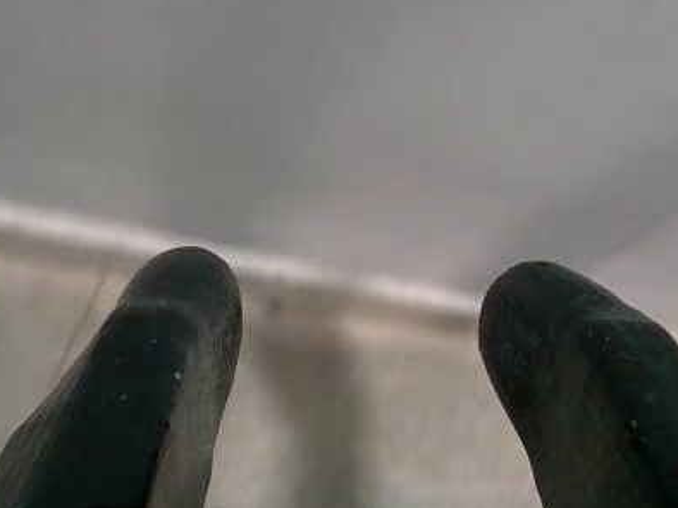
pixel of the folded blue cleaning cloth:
Can't see any folded blue cleaning cloth
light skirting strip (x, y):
16,224
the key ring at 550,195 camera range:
Not in the image
